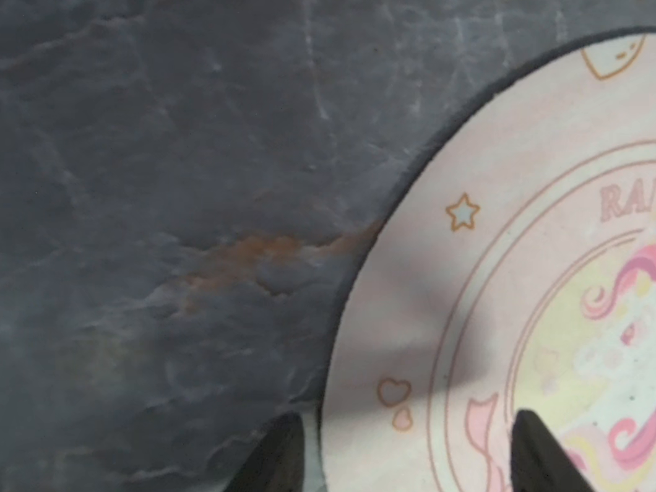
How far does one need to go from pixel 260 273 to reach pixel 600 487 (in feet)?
0.43

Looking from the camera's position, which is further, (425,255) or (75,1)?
(425,255)

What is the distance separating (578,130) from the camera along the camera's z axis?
0.302 ft

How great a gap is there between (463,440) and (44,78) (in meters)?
0.12

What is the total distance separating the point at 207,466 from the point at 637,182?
125 millimetres

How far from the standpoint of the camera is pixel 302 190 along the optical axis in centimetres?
8.7

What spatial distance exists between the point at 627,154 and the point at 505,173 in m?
0.04

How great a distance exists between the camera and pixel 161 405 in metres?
0.10

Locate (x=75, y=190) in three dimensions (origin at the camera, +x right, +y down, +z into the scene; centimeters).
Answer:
(-4.3, -1.0, 8.0)

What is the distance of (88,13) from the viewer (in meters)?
0.07

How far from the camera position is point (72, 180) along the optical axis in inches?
3.14

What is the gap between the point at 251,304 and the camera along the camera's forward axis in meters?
0.09

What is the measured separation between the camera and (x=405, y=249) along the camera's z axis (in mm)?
95

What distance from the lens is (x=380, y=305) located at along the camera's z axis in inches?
3.87

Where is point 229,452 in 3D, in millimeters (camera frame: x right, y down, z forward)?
(-21, 43, 103)

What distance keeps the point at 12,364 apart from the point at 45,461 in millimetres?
21

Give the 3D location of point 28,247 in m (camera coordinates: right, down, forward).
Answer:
(-0.051, 0.000, 0.082)

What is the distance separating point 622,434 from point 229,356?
0.12m

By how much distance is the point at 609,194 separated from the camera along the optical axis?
0.10 metres

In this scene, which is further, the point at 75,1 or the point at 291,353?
the point at 291,353
